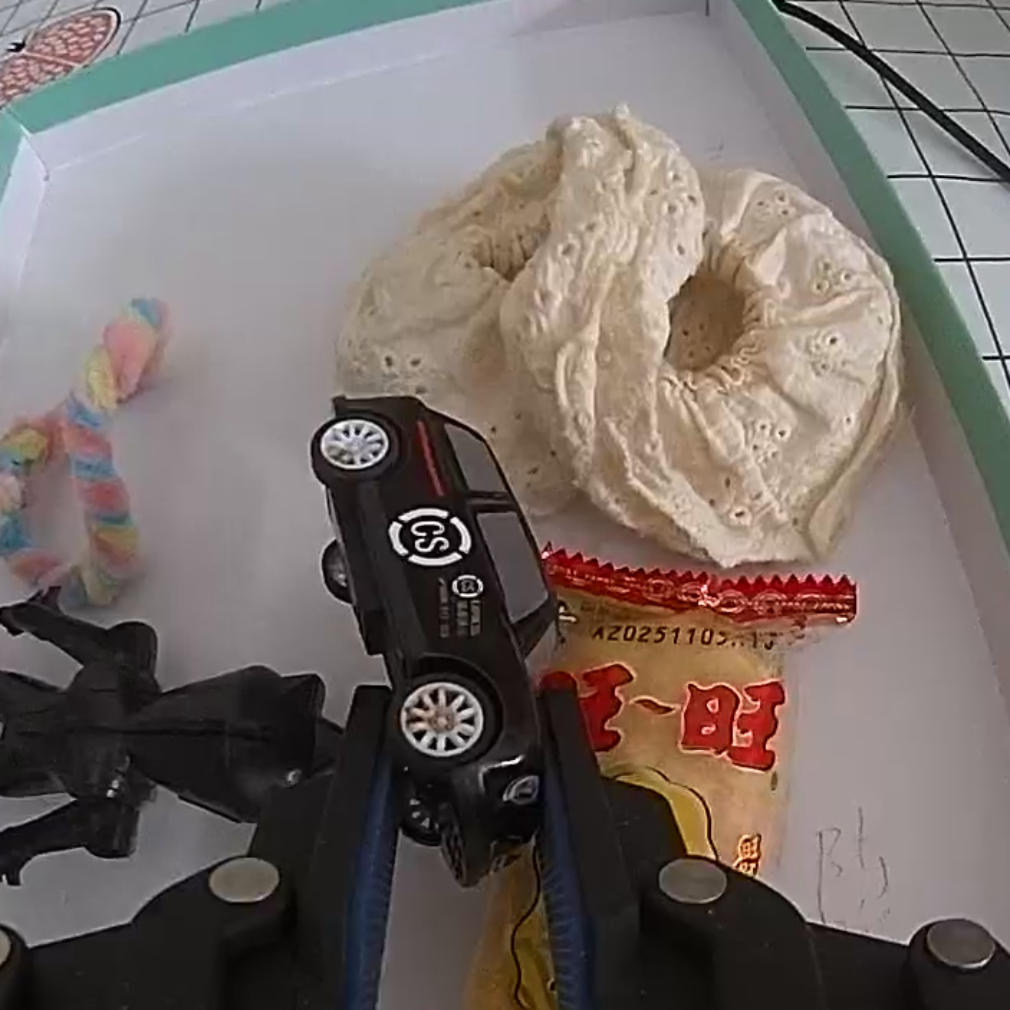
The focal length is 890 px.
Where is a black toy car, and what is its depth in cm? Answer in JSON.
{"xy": [434, 559], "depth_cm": 11.7}
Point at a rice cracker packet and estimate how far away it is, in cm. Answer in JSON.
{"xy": [673, 657], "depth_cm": 13.2}
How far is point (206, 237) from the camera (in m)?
0.231
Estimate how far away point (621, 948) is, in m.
0.073
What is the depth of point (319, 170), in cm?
23.5
